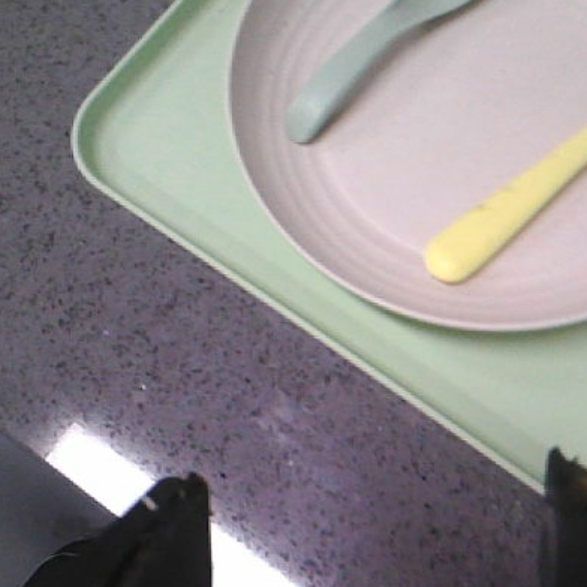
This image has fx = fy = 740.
**Which side edge, left or right, would the large round off-white plate seen at [479, 93] leave the frame through if it took the longest horizontal path out?
(A) left
(B) right**
A

**To bring the large round off-white plate seen at [479, 93] to the middle of the view, should the image content be dragged right or left?
(A) left
(B) right**
A

